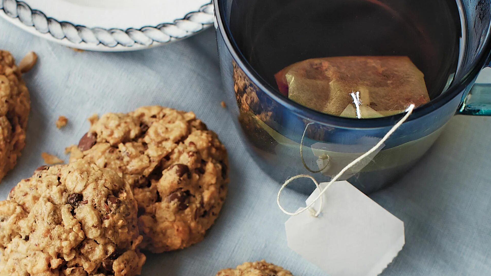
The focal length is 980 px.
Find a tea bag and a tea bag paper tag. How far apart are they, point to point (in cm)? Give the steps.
Tea bag: at (351, 79), depth ≈ 34.9 cm
Tea bag paper tag: at (347, 235), depth ≈ 37.5 cm
Difference in the image plane ≈ 5.5 cm
Depth difference = 37.5 - 34.9 = 2.6 cm
Total distance = √(difference in the image plane² + depth difference²) = √(5.5² + 2.6²) = 6.1 cm
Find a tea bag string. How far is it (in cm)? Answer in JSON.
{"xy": [339, 173], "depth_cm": 34.8}
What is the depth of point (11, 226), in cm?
37.0
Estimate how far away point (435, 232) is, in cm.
40.5
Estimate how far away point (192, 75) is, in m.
0.426
